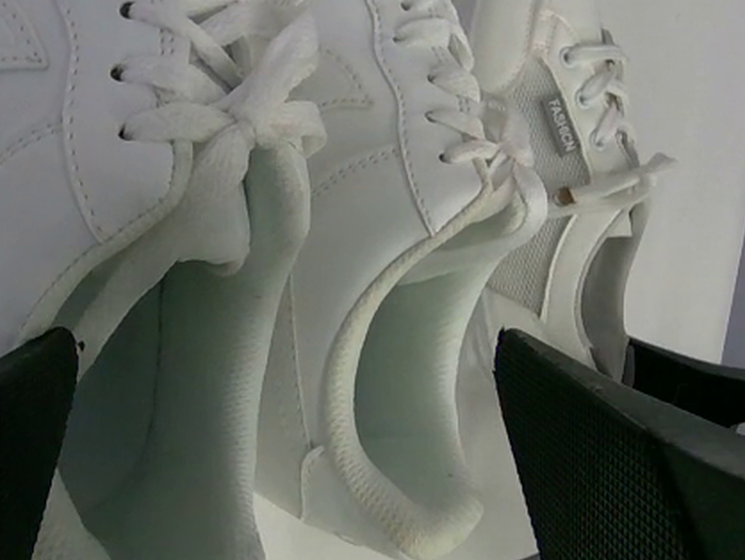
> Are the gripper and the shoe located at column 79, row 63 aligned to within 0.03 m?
no
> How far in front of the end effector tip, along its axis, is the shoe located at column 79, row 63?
0.031 m
